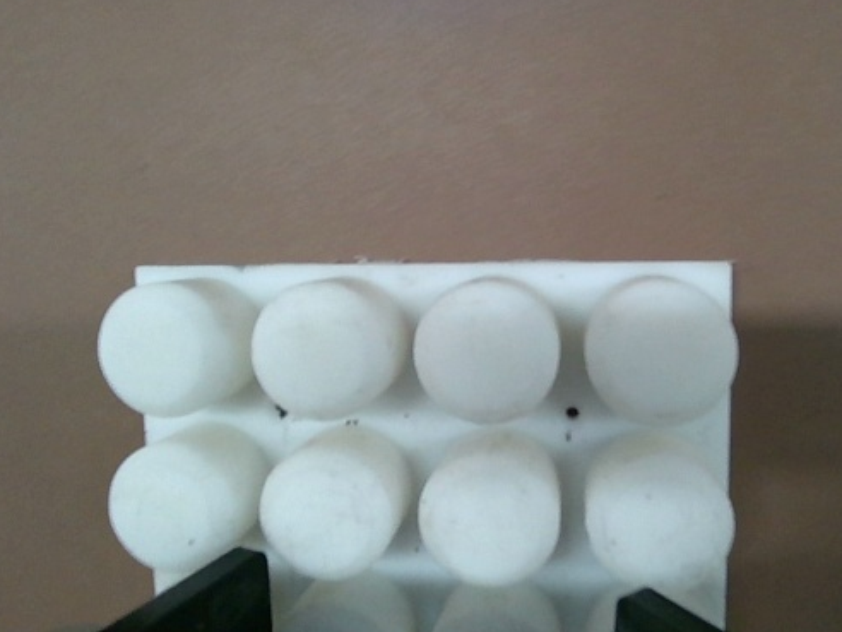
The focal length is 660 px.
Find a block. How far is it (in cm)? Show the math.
Position in the image: (459, 454)
Edge pixels: (113, 482), (726, 482)
Span in pixels = 726 - 113 = 613 px
Real span ~ 11.7 cm
Distance = focal length * real span / span in pixels = 660 * 11.7 / 613 = 12.6 cm
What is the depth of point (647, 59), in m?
0.139
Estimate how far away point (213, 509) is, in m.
0.128
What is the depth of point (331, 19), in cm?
14.6
